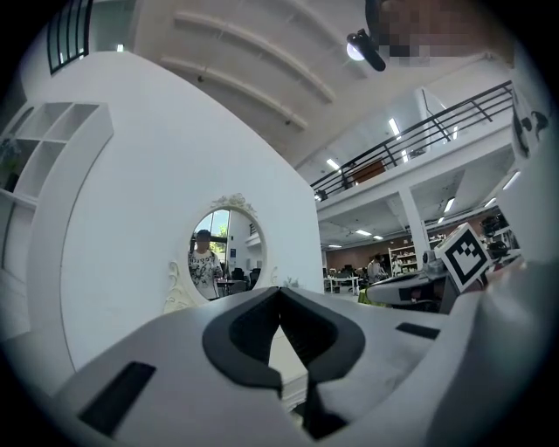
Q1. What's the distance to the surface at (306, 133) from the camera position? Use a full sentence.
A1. The distance between the lens and the surface at (306, 133) is 437 centimetres.

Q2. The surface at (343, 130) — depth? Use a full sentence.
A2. The surface at (343, 130) has a depth from the camera of 350 centimetres.

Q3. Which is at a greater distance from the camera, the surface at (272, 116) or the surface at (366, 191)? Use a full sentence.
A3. Comparing the surface at (272, 116) with the surface at (366, 191), the object at greater depth is the surface at (272, 116).

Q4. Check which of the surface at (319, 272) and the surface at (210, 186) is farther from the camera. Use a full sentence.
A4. Measured from the camera, the farther of the surface at (319, 272) and the surface at (210, 186) is the surface at (319, 272).

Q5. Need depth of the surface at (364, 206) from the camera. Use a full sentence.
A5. From the viewpoint of this photo, the surface at (364, 206) is 297 centimetres away.

